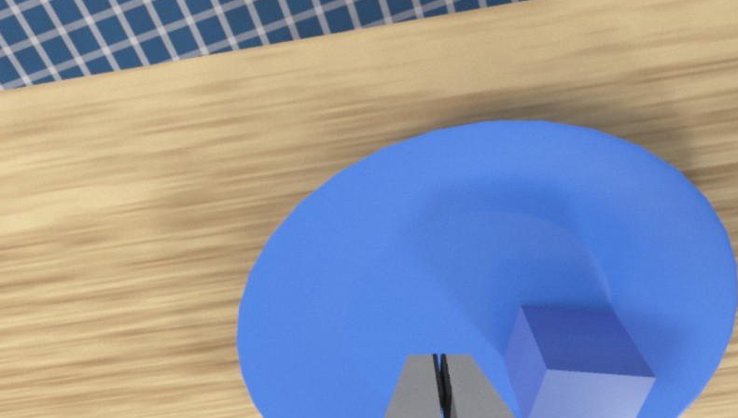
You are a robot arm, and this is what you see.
the surface at column 309, row 184 distance from lens = 10.2 inches
the plate seen at column 471, row 264 distance from lens = 10.9 inches
the block seen at column 576, row 369 distance from lens = 9.9 inches
the surface at column 705, row 184 distance from lens = 10.3 inches
the surface at column 211, row 164 distance from lens = 10.0 inches
the surface at column 51, row 75 distance from lens = 35.8 inches
camera depth of the surface at column 591, row 367 = 10.0 inches
